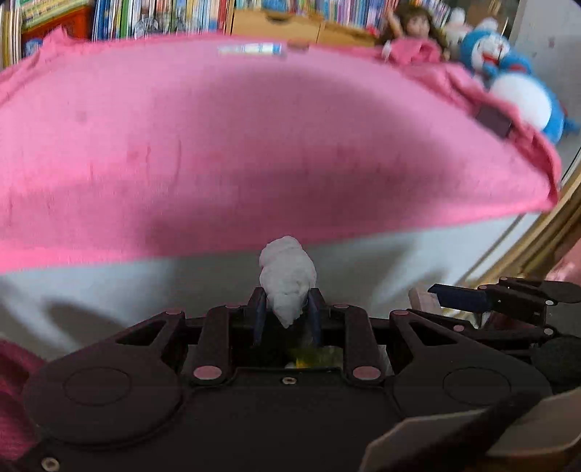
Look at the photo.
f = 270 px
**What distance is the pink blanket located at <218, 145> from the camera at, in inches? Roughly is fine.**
6 inches

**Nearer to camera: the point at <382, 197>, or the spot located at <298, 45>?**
The point at <382, 197>

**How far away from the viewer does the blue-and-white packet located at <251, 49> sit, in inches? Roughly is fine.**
16 inches

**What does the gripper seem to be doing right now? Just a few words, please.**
Holding a crumpled white item

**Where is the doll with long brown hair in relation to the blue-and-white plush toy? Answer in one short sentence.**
The doll is next to the plush toy, on its left.

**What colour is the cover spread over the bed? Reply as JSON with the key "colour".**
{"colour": "pink"}

